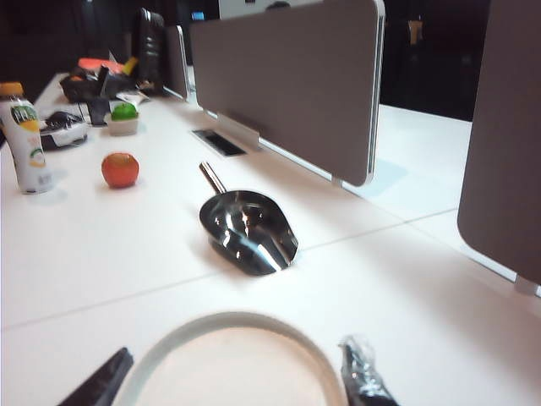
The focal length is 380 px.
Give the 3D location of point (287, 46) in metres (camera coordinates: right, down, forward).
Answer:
(0.027, -0.333, 0.830)

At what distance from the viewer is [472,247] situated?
50.8 cm

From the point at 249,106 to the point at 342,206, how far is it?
0.522m

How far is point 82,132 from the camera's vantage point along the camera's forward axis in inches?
47.70

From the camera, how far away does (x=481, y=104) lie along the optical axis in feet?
1.475

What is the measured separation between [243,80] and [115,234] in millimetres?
633

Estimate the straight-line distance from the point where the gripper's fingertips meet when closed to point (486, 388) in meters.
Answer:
0.329

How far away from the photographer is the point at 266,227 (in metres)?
0.571

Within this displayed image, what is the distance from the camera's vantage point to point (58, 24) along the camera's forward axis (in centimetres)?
353.5

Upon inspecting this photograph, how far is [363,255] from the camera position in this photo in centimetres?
53.9

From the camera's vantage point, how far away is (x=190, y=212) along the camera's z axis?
0.691m

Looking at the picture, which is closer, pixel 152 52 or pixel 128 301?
pixel 128 301

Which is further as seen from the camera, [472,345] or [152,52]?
[152,52]

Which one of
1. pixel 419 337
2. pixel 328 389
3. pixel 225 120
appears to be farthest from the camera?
pixel 225 120

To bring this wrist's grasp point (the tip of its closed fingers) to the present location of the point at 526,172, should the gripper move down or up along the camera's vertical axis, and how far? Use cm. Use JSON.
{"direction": "up", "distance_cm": 6.8}

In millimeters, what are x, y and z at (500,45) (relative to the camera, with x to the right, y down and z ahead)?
(241, -168, 413)

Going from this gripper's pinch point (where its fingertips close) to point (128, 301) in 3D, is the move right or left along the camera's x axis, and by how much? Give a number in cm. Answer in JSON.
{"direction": "left", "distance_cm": 16.6}

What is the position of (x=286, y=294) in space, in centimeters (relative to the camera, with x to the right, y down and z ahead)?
(1.3, 11.2, 46.3)

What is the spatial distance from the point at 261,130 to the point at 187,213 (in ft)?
1.462

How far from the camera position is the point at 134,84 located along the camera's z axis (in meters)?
2.187

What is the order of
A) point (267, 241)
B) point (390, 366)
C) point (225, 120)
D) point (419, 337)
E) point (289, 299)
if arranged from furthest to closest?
point (225, 120)
point (267, 241)
point (289, 299)
point (419, 337)
point (390, 366)

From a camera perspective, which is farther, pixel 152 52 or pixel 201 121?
pixel 152 52

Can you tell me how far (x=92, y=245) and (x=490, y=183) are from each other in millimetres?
557

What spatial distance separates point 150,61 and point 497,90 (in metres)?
2.028

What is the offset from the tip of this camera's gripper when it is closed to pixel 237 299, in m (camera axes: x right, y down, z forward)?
(-0.035, 0.079, 0.358)

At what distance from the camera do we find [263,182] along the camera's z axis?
0.830 meters

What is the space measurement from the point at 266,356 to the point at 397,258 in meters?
0.473
